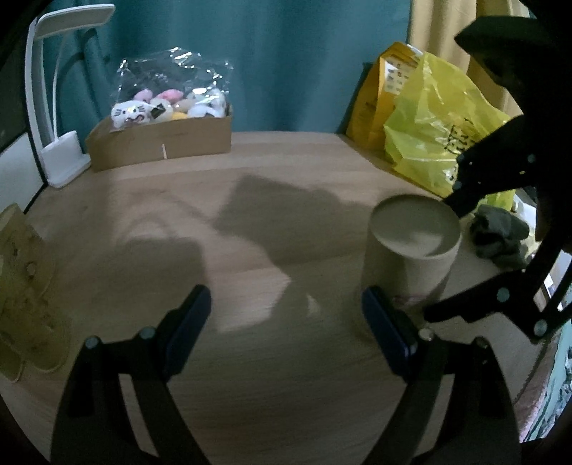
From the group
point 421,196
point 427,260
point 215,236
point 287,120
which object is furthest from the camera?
point 287,120

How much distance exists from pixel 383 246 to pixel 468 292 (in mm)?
52

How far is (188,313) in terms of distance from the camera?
8.4 cm

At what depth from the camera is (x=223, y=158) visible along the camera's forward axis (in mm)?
322

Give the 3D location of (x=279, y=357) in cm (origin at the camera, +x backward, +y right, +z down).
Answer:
(-13.2, -0.3, 8.5)

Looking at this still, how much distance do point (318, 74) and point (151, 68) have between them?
1.053ft

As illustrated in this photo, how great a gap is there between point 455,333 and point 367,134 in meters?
0.405

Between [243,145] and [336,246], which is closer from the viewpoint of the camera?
[336,246]

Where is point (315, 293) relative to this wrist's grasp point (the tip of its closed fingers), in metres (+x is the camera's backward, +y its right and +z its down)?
(-0.043, 0.026, 0.015)

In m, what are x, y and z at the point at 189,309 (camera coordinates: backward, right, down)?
(-0.086, -0.042, 0.034)

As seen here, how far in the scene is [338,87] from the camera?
38.5 cm

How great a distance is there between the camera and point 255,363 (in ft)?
0.416

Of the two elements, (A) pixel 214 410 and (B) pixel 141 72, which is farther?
(B) pixel 141 72

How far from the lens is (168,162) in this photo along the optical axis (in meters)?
0.300

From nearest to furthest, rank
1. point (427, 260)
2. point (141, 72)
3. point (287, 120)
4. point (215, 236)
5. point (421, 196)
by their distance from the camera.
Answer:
point (427, 260), point (421, 196), point (215, 236), point (141, 72), point (287, 120)

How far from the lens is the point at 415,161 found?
0.317 m

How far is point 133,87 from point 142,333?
1.270ft

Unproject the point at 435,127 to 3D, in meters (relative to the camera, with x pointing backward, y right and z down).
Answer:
(-0.284, 0.266, -0.185)

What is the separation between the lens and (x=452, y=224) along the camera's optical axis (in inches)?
3.58

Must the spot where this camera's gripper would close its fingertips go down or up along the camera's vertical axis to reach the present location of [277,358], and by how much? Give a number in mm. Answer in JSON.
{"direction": "down", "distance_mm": 51}

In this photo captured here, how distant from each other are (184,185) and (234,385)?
0.781 feet

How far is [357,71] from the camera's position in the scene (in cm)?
35.0

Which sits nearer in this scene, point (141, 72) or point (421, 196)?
point (421, 196)

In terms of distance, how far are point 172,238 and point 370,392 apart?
0.215 meters

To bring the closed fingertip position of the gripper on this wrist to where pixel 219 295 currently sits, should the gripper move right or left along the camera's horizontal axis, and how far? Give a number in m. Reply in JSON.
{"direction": "left", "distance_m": 0.050}

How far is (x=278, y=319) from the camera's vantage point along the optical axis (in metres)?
0.153

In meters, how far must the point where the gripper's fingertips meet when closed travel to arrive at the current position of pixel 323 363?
0.062
